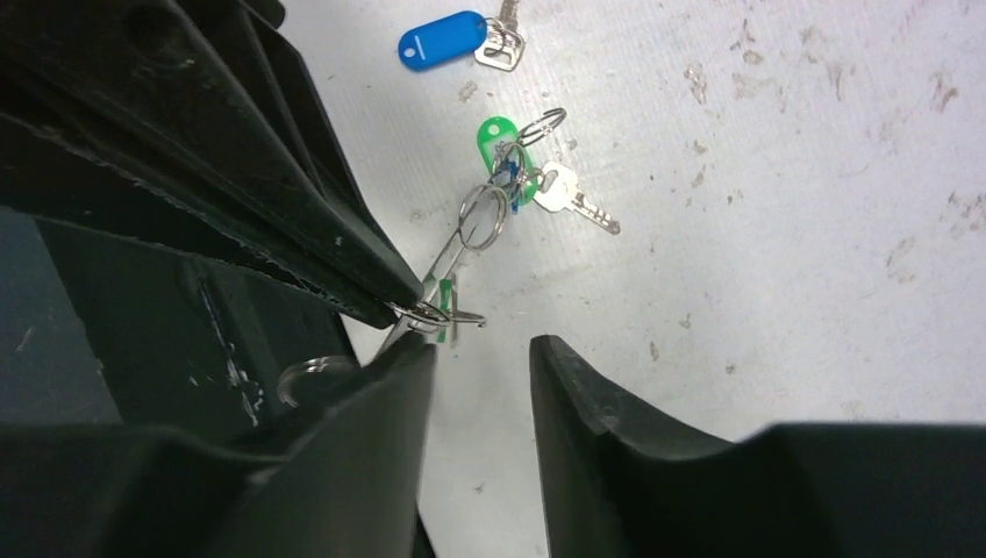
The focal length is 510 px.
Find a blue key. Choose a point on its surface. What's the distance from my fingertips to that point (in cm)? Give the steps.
Where the fingertips would meet: at (479, 340), depth ~ 14.9 cm
Blue key: at (450, 37), depth ~ 26.3 cm
Ahead = object depth - fingertip depth = 26.3 - 14.9 = 11.4 cm
Right of the fingertips ~ -1.7 cm
Down from the fingertips ~ -14.4 cm
Total distance = sqrt(ahead**2 + right**2 + down**2) = sqrt(11.4**2 + (-1.7)**2 + (-14.4)**2) = 18.4 cm
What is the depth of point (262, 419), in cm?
28.2
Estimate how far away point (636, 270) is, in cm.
27.7
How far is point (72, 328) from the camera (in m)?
0.278
